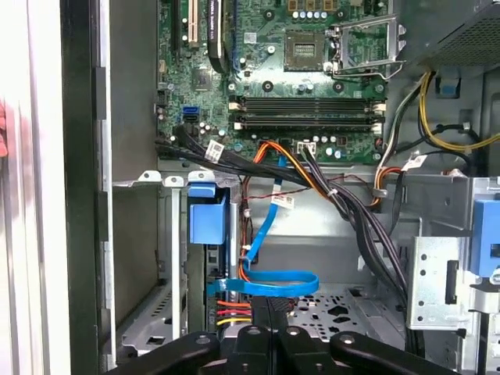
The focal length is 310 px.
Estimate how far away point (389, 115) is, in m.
0.337
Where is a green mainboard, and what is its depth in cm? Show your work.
Pixel: (188, 78)
Edge pixels: (158, 82), (383, 82)
Span in the image = 383 − 158 = 225 px
Actual span ≈ 24.1 cm
Depth = focal length × actual span ÷ span in the image = 310 × 24.1 ÷ 225 = 33.2 cm
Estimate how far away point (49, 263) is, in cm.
37.8
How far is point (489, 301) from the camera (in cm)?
18.9
